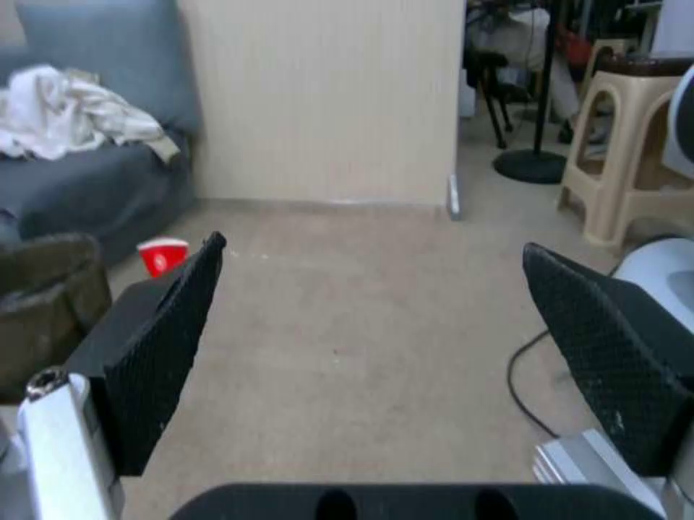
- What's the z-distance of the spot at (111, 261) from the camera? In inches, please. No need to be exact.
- Maybe 48 in.
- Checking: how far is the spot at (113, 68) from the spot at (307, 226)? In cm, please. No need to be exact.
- Roughly 89 cm.
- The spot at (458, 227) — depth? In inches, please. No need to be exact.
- 53 in.
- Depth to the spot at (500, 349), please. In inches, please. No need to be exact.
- Around 33 in.
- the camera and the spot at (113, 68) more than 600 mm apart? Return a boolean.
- true
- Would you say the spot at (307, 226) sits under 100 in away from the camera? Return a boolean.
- true
